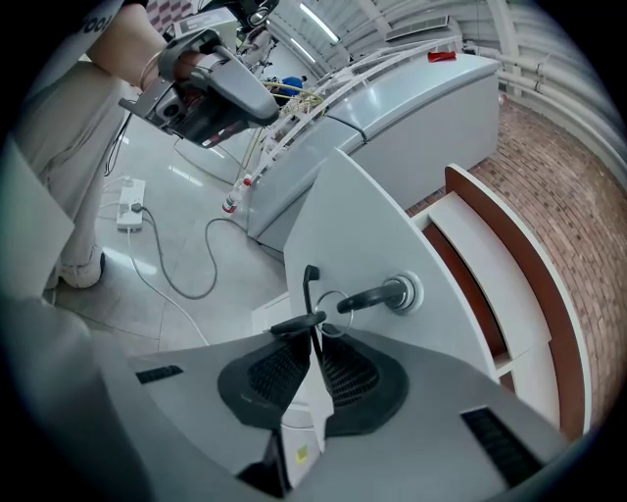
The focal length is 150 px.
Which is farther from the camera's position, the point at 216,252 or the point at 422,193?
the point at 422,193

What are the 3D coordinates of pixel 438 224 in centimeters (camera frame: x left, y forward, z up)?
(-23.8, 23.5, 5.5)

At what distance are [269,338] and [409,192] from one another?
0.861m

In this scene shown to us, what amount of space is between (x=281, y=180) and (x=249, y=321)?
0.624 metres

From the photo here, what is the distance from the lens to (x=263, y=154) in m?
1.072

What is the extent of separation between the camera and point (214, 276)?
492mm

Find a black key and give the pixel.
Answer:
(377,293)

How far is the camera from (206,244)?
526 millimetres

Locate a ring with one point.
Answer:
(333, 300)

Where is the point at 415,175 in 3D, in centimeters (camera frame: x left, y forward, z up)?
(-47.8, 57.7, 36.2)

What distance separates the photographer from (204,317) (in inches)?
15.41

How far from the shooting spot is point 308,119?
2.345 feet

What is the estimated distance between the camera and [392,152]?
473 mm

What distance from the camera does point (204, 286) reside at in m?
0.443

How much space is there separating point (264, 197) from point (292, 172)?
220mm

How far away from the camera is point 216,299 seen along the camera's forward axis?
17.95 inches

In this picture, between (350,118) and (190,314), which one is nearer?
(190,314)

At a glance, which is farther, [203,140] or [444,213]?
[444,213]

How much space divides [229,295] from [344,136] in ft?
2.343
